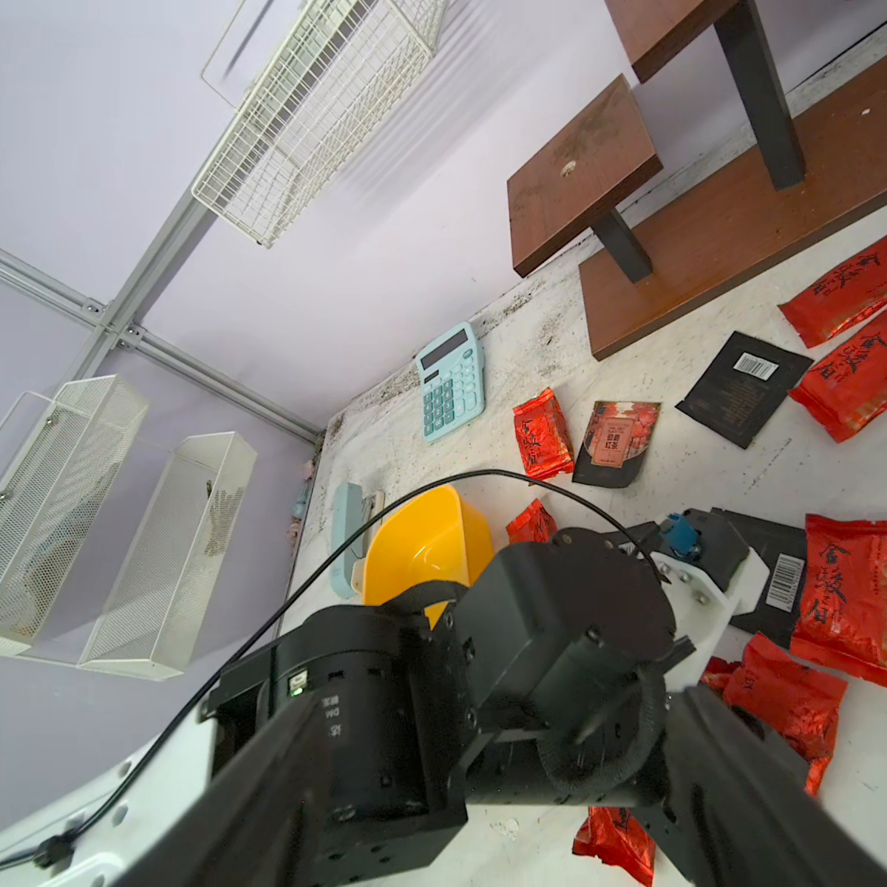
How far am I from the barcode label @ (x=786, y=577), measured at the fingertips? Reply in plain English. The distance from the fingertips to the barcode label @ (x=786, y=577) is 0.335 metres.
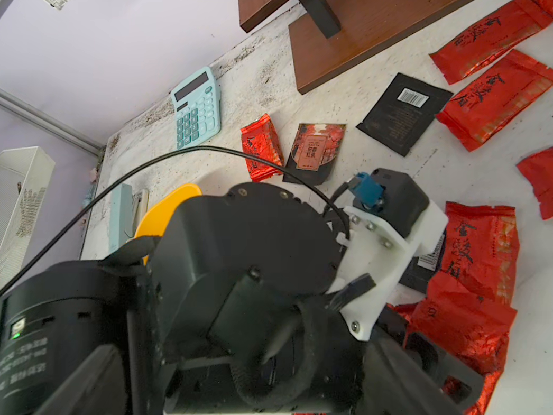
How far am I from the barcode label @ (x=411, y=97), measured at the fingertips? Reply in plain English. The distance from the fingertips to the barcode label @ (x=411, y=97) is 0.424 metres.
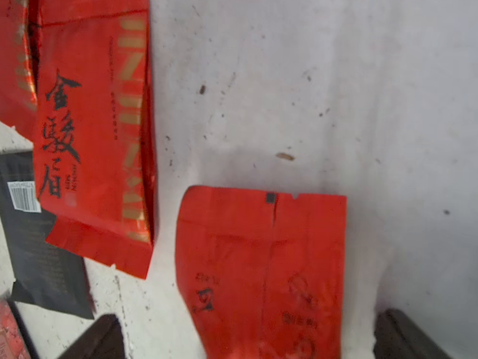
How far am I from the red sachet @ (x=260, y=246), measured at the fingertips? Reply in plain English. The distance from the fingertips to the red sachet @ (x=260, y=246) is 0.023 metres.
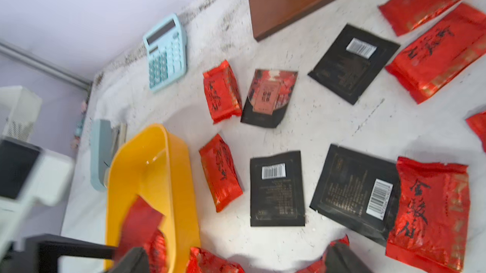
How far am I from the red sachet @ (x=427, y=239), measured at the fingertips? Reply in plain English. The distance from the fingertips to the red sachet @ (x=427, y=239) is 0.206 metres.
